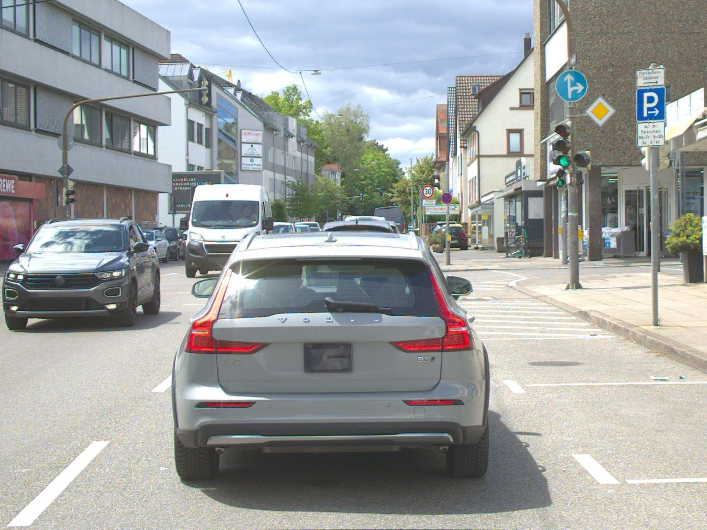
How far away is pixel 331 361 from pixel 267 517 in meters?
0.93

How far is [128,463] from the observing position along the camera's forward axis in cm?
982

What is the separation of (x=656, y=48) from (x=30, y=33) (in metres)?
24.4

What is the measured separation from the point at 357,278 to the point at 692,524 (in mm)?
2897

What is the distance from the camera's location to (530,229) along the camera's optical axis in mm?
66758

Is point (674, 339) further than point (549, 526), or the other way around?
point (674, 339)

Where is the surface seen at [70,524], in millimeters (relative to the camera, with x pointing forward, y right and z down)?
(7928, -1474, 1342)

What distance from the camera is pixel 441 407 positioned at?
8.07 metres

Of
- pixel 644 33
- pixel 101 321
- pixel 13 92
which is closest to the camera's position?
pixel 101 321

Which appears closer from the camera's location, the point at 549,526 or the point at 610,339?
the point at 549,526

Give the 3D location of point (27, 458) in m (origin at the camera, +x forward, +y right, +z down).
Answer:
(10.11, -2.17, 1.28)

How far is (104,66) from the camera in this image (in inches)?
2652

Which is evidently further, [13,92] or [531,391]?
[13,92]

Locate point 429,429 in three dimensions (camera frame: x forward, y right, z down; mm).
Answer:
(7944, 399, 855)

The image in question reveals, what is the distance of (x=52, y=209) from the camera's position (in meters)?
61.7

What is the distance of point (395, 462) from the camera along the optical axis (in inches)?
327

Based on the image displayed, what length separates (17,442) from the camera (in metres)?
10.9

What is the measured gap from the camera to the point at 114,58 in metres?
71.3

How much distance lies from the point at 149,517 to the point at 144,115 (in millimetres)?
69602

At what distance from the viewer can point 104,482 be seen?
916 cm

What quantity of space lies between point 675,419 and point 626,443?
1356 millimetres

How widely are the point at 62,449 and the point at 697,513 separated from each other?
4.51 m

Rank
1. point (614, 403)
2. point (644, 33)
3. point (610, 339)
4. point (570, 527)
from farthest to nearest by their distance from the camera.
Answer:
point (644, 33) > point (610, 339) > point (614, 403) > point (570, 527)
